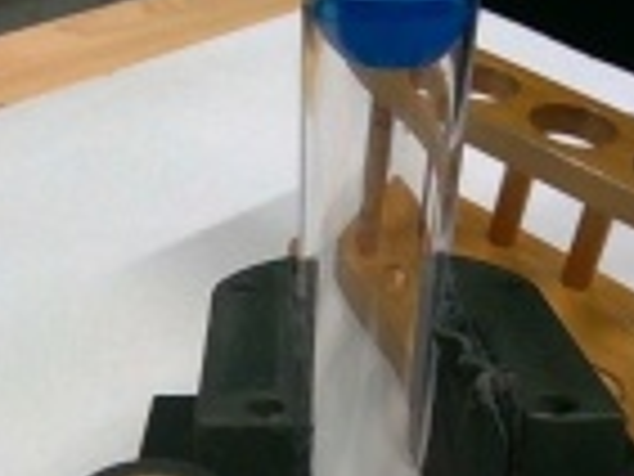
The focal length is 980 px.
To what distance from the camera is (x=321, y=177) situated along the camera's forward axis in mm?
73

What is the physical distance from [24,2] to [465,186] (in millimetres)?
1781

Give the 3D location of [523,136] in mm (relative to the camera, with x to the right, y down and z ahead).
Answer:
(50, -24, 245)

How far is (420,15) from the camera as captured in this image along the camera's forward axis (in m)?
0.066

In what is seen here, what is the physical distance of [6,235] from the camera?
33.1cm

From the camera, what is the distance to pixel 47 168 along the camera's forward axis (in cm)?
36.9

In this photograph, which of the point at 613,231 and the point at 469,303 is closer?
the point at 469,303

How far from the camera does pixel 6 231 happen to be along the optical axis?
0.333 meters

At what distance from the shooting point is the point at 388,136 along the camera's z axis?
7.0cm

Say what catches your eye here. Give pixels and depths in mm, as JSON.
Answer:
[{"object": "upright test tube", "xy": [388, 330], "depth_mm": 77}]

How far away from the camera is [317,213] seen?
0.244 feet

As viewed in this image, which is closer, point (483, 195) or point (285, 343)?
point (285, 343)

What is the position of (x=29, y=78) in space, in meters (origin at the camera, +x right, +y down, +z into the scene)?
(-0.138, -0.076, 0.468)

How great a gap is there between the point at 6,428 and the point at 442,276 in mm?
211

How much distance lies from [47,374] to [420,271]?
0.224 meters

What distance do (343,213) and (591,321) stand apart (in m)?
0.243

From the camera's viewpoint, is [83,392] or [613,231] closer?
[83,392]

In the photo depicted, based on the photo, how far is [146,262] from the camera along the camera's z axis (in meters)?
0.327
